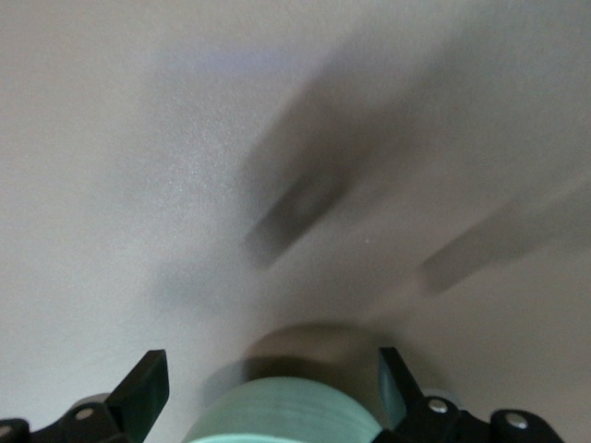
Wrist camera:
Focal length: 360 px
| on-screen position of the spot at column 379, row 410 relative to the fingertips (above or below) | Below. |
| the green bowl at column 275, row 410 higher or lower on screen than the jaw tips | Lower. |
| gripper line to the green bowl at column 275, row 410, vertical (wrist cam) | Down 4 centimetres. |
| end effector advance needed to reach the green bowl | 2 centimetres. |
